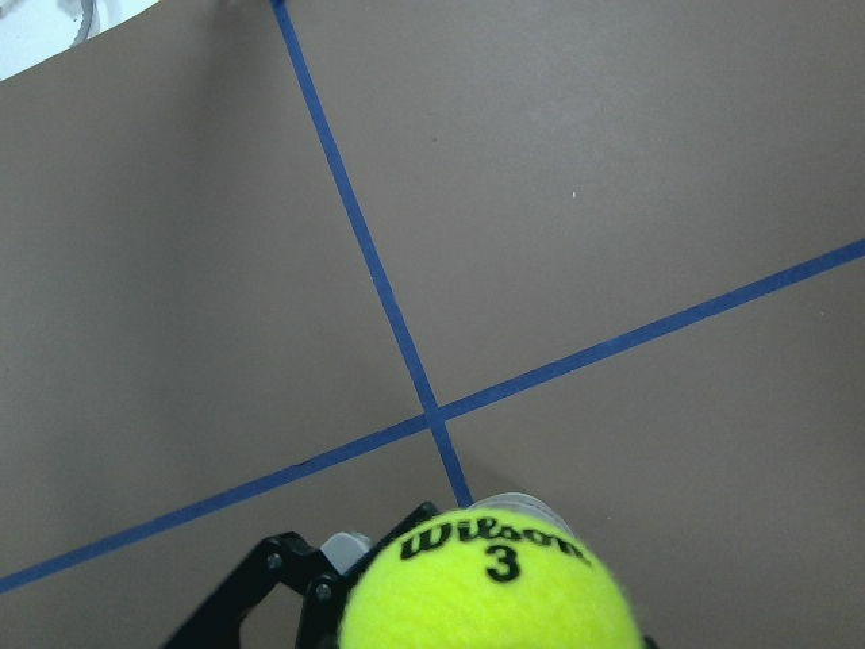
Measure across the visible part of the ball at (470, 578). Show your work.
True size ≈ 5.4 cm
Edge pixels: (361, 578), (612, 578)
Apparent size = 612 - 361 = 251 px
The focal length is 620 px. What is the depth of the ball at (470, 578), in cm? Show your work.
Distance from the camera = focal length × true size / apparent size = 620 × 5.4 / 251 = 13.3 cm
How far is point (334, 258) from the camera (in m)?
0.450
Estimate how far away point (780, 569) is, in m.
0.365
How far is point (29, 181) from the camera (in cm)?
50.8
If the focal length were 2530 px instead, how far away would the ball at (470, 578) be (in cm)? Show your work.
Distance from the camera = focal length × true size / apparent size = 2530 × 5.4 / 251 = 54.4 cm
